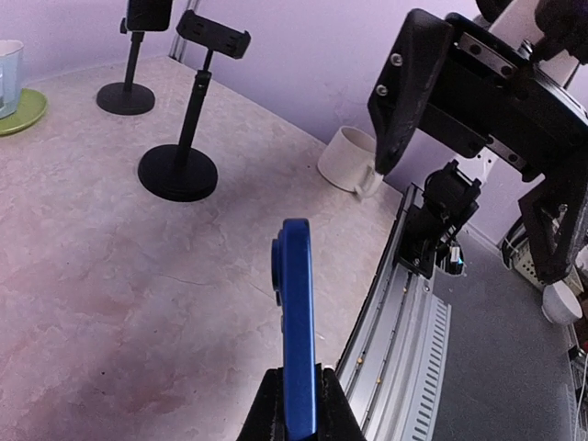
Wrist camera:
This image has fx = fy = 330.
The surface at (525, 269) is at a depth of 62.1 centimetres.
In this image, the depth of the surface at (471, 212) is roughly 45.6 centimetres.
The camera is separated from the surface at (542, 287) by 61.5 centimetres.
